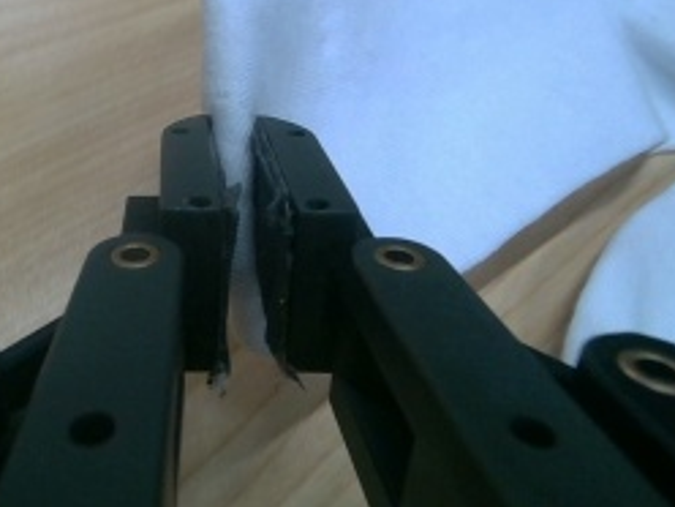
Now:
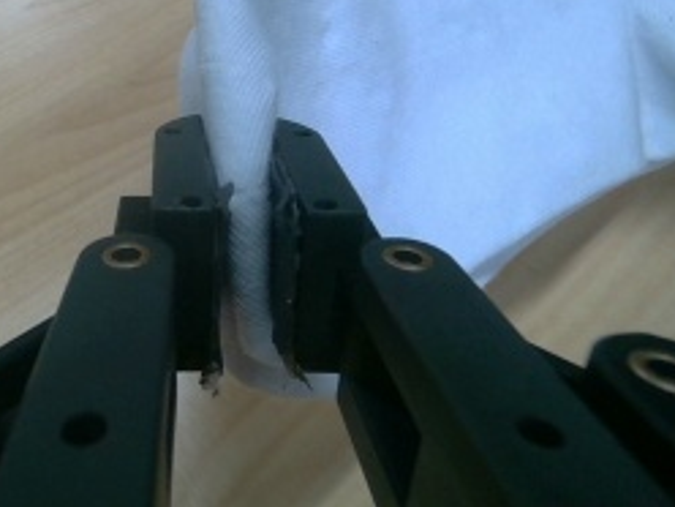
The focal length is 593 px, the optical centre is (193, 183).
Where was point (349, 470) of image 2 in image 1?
hidden
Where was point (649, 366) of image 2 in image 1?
on the gripper
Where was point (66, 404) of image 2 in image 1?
on the gripper
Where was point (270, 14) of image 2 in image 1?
moved
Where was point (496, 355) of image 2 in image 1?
on the gripper
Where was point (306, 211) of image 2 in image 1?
on the gripper
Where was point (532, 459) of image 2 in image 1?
on the gripper
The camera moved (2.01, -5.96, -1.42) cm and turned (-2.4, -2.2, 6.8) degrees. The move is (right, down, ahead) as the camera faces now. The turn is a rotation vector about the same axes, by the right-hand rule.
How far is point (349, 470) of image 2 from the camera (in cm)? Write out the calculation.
Same point in image 1: hidden, so can't triangulate
Estimated depth ≈ 14.6 cm
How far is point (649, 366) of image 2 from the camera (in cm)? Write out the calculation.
Same point in image 1: it moves with the camera, so can't triangulate
Estimated depth ≈ 6.0 cm
